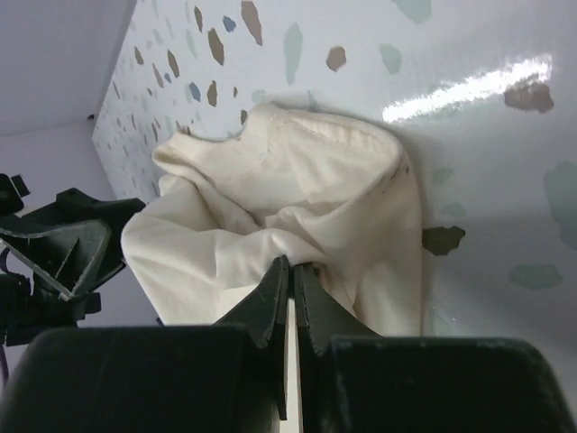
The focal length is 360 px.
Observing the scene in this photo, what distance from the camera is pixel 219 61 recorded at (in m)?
0.193

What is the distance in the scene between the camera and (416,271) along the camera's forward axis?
0.131 m

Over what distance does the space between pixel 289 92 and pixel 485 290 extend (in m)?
0.110

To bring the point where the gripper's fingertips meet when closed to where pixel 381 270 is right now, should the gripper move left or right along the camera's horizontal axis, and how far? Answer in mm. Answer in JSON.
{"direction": "right", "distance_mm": 35}

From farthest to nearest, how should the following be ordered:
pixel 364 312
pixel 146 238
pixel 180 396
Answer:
pixel 146 238
pixel 364 312
pixel 180 396

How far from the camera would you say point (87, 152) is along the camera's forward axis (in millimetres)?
728

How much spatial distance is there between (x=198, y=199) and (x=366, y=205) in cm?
13.9

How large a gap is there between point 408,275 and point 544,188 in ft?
0.186

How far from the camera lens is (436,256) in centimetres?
12.4

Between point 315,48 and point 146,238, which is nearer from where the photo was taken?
point 315,48

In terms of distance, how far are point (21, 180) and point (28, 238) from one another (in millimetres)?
83

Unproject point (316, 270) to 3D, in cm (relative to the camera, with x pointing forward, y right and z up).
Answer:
(13.5, 0.8, -1.8)

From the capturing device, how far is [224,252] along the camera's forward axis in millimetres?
170

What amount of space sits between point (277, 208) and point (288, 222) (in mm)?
46

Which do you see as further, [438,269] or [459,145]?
[438,269]

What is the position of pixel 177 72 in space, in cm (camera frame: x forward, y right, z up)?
(24.5, -8.2, 10.4)

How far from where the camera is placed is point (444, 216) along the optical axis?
116 mm

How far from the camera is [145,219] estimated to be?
20.4 centimetres

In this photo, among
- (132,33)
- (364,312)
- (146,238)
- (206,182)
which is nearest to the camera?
(364,312)

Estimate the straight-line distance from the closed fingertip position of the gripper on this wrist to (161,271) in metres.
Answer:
0.082

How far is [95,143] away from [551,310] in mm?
801

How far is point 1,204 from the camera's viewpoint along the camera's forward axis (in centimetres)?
34.3

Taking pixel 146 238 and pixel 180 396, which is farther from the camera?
pixel 146 238

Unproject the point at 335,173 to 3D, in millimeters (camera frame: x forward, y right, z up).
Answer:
(146, 16, 20)

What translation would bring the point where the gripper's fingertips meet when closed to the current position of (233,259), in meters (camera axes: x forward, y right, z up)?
(0.014, -0.027, 0.001)

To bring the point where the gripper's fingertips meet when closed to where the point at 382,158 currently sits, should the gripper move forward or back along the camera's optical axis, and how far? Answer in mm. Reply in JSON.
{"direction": "back", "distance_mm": 24}

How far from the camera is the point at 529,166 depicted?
90 millimetres
